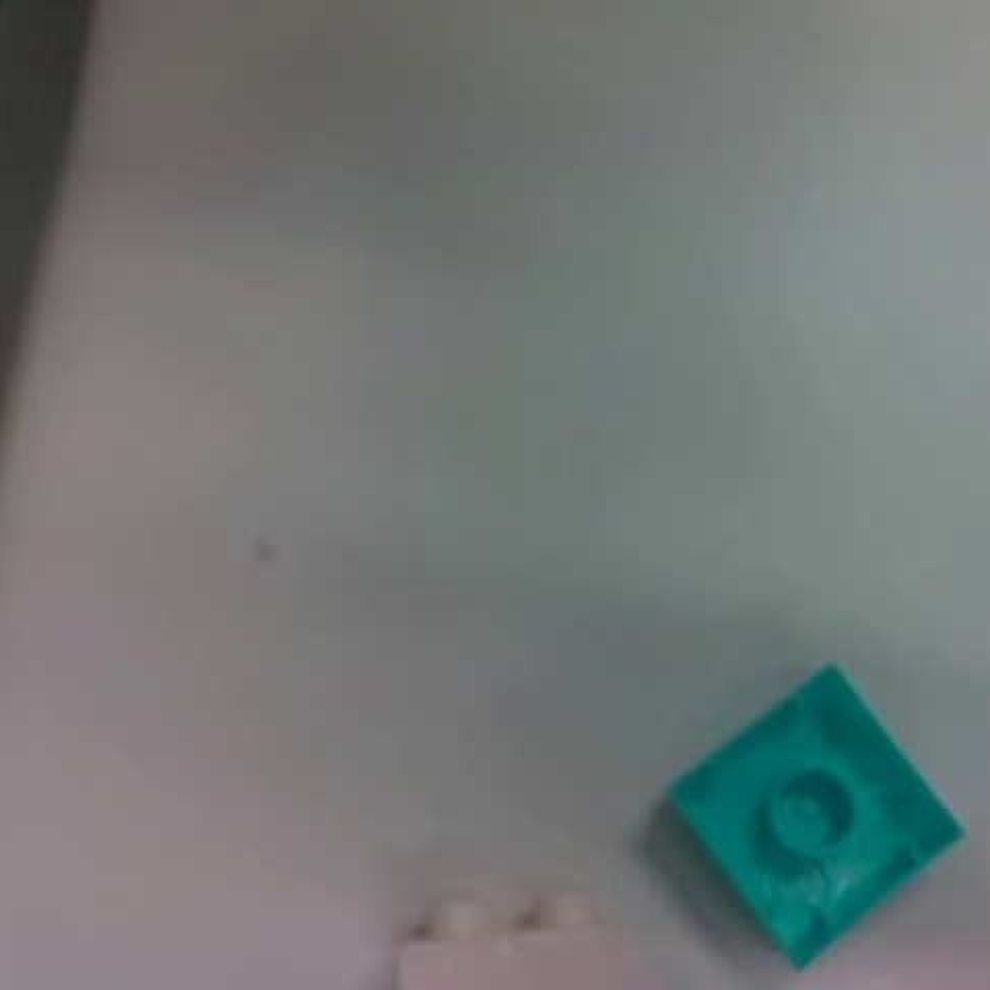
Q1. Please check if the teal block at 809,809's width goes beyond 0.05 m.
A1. nope

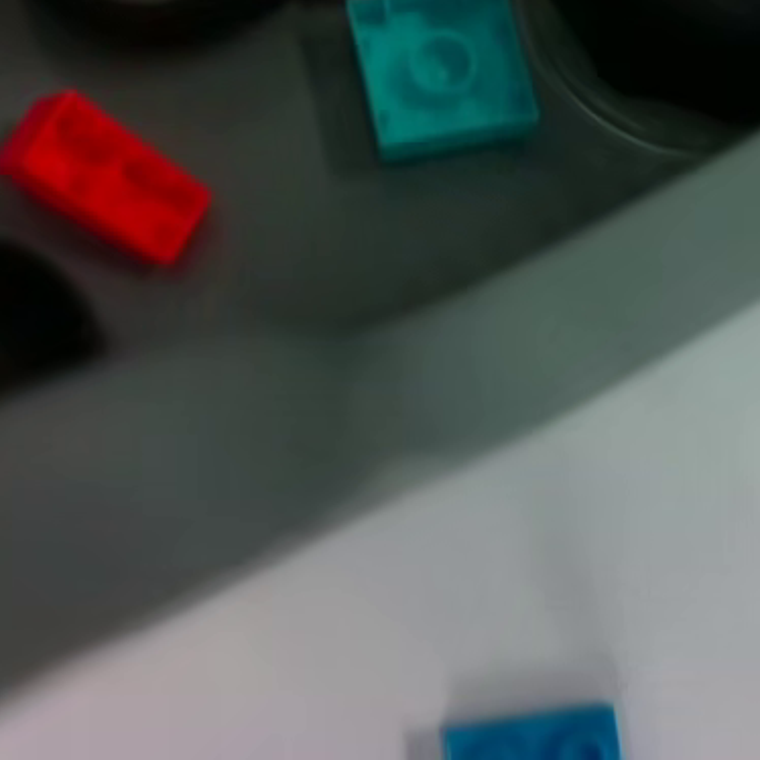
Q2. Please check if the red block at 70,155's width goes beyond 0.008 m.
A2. yep

